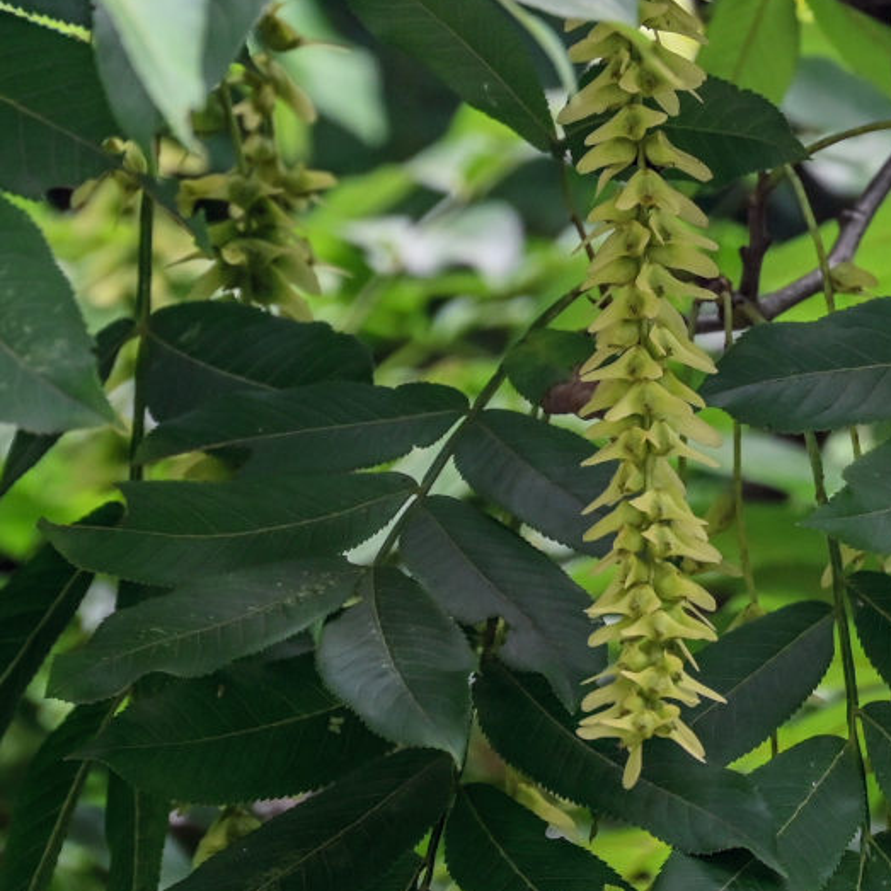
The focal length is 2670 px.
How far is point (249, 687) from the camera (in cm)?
64.5
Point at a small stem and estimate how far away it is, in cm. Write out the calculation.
Pixel: (840, 615)
Edge pixels: (813, 435), (868, 823)
Size in pixels = sqrt((868 - 813)^2 + (823 - 435)^2) = 392 px
Actual size ≈ 9.9 cm
Depth = focal length * actual size / size in pixels = 2670 * 9.9 / 392 = 67.4 cm
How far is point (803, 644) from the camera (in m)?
0.665
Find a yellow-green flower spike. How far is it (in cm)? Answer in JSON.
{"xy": [643, 293], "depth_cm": 60.4}
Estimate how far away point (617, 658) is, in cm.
61.1
